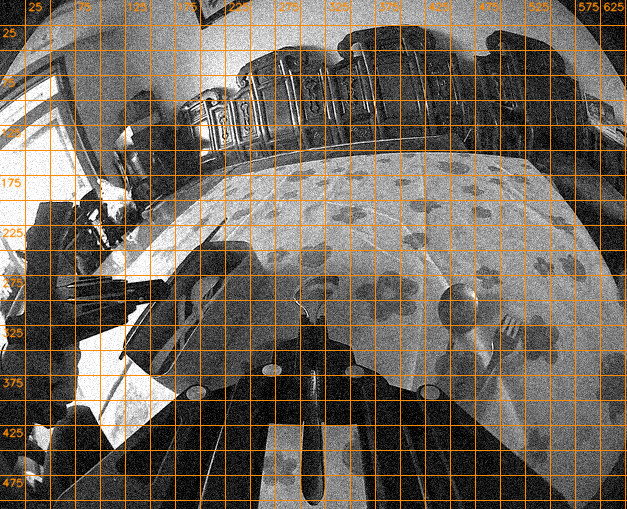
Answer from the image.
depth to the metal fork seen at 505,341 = 15.6 cm
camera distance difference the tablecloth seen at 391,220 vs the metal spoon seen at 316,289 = 21.2 cm
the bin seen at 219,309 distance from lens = 24.4 cm
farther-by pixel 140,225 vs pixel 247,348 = 56.9 cm
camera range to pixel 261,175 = 70.6 cm
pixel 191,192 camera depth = 86.8 cm
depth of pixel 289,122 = 124.1 cm
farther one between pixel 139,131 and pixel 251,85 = pixel 139,131
